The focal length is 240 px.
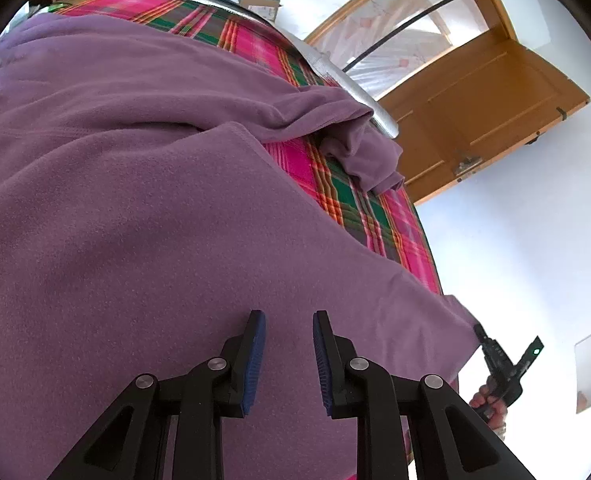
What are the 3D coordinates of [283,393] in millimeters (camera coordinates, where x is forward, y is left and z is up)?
(112, 6, -82)

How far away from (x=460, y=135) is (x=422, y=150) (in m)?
0.26

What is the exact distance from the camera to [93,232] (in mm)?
77

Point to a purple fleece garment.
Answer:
(135, 203)

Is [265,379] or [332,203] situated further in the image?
[332,203]

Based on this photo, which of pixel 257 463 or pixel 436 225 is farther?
pixel 436 225

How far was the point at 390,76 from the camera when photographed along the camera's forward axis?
1507mm

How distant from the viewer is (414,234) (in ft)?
1.31

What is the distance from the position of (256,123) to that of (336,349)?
172mm

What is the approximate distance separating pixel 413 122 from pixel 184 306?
168.7cm

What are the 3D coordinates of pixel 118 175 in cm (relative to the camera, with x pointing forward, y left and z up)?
(9.3, 8.5, 3.3)

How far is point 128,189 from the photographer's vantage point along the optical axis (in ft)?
0.31

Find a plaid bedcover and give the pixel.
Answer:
(254, 41)

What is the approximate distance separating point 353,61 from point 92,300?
1950 mm

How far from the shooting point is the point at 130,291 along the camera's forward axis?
0.09m

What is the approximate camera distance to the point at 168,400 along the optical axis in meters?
0.06

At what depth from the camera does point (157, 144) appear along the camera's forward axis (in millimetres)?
119

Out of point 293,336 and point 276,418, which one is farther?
point 293,336

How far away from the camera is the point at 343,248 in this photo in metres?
0.20
